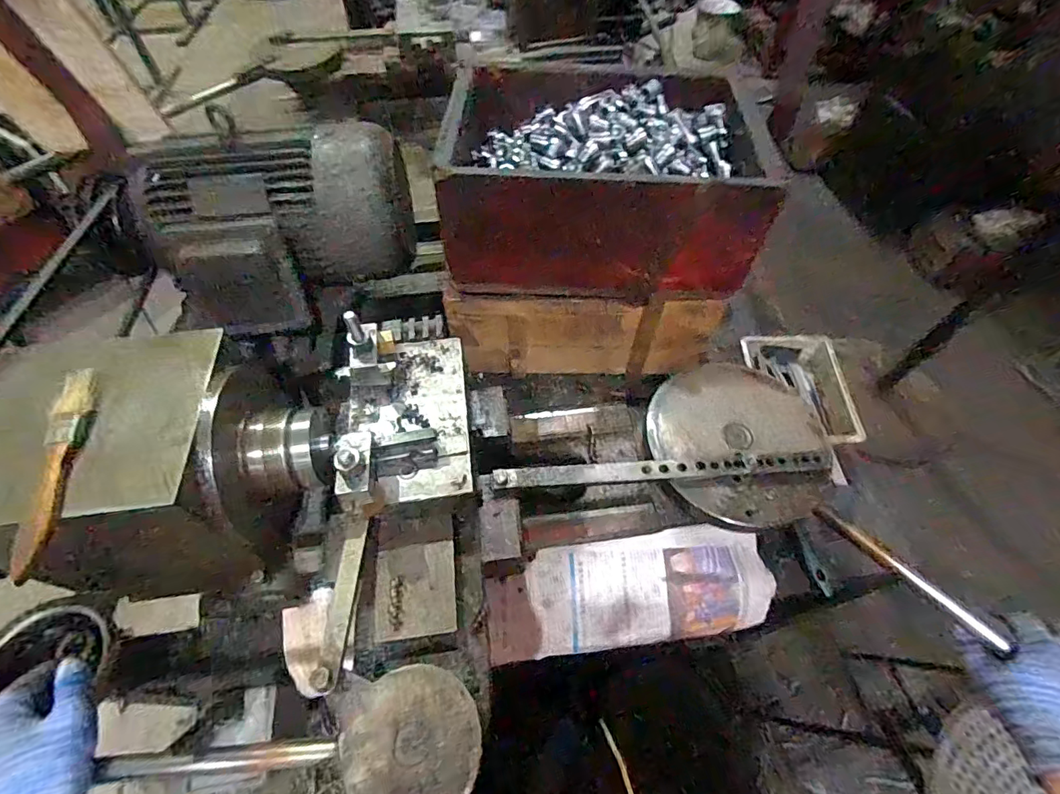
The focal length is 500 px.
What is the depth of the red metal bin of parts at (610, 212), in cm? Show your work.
Edges: (435, 175), (788, 190)
Actual size across the view ≈ 43.0 cm
Apparent size = √((788 − 435)² + (190 − 175)²) = 353 px
Distance = focal length × actual size / apparent size = 500 × 43.0 / 353 = 60.9 cm
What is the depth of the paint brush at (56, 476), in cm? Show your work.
Edges: (88, 368), (15, 584)
Actual size across the view ≈ 15.0 cm
Apparent size = √((88 − 15)² + (584 − 368)²) = 228 px
Distance = focal length × actual size / apparent size = 500 × 15.0 / 228 = 32.9 cm
